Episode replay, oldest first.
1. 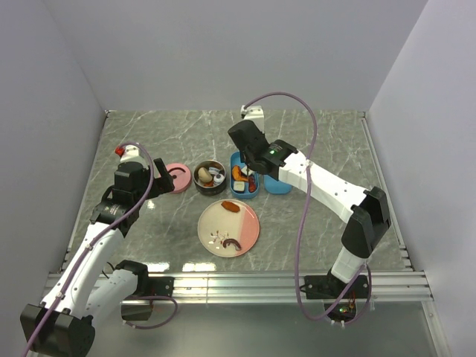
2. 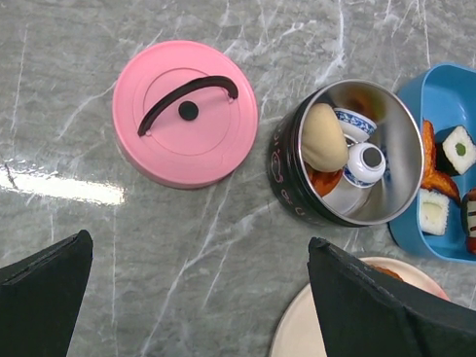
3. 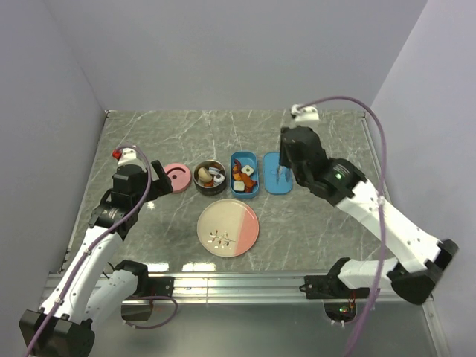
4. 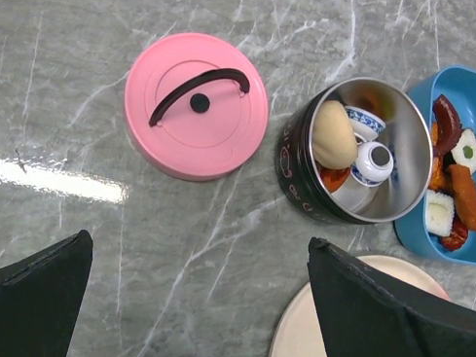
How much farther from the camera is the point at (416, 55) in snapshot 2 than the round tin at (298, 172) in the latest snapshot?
12.2 centimetres
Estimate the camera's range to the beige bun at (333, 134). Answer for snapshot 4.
30.9 centimetres
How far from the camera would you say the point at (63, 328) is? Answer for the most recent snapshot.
11.8 centimetres
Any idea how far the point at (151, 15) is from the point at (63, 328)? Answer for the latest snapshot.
28.9 centimetres
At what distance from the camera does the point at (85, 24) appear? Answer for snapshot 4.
31.3 centimetres
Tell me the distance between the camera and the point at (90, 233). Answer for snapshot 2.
29.1 centimetres
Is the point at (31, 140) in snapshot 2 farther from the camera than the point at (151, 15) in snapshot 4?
no
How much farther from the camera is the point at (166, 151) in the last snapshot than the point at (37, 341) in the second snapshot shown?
20.0 centimetres
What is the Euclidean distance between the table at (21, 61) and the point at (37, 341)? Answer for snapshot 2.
26.5 centimetres
